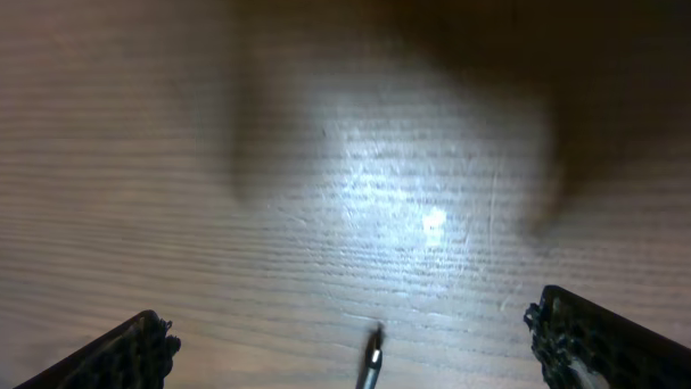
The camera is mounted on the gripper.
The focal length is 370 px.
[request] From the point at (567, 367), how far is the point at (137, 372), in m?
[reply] 0.095 m
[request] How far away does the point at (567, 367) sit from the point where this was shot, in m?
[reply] 0.082 m
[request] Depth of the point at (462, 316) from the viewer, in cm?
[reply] 12.8 cm
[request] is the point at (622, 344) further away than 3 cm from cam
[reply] Yep
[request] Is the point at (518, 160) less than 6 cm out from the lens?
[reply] Nope
